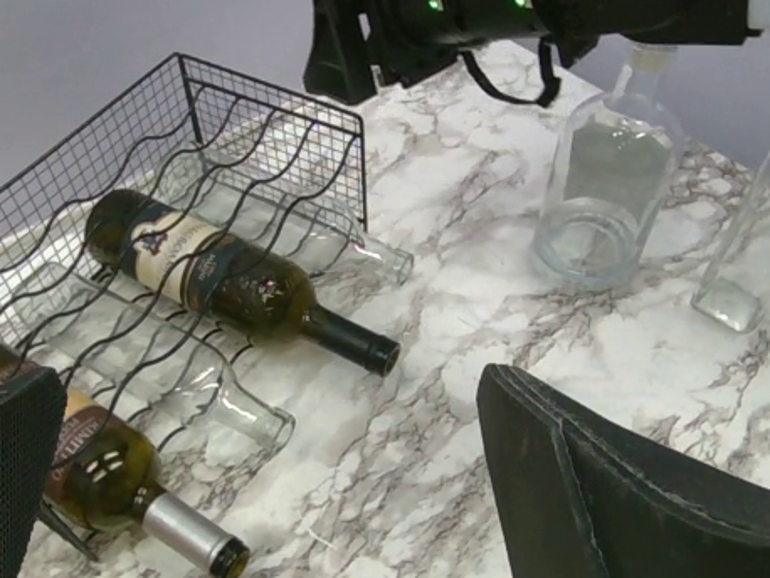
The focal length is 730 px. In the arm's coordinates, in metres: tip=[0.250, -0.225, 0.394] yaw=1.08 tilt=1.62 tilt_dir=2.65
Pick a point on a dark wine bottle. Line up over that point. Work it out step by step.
Dark wine bottle: at (88, 457)
Spot straight below the gripper: below the picture
Offset right in the picture ≈ -0.148 m
Offset up in the picture ≈ 0.157 m
Picture right, in the arm's axes = (cos(yaw), sin(yaw)) = (cos(1.08), sin(1.08)) = (0.471, 0.882)
Picture up, in the arm's axes = (-sin(yaw), cos(yaw)) = (-0.882, 0.471)
Move = offset right × picture right + offset up × picture up = -0.148 × (0.471, 0.882) + 0.157 × (-0.882, 0.471) = (-0.208, -0.057) m
Goal = tip + move = (0.250, -0.225) + (-0.208, -0.057) = (0.042, -0.282) m
Length of the move = √((-0.208)² + (-0.057)²) = 0.216 m
Lined up before moving (within 0.02 m)? 0.216 ≥ 0.02, so no
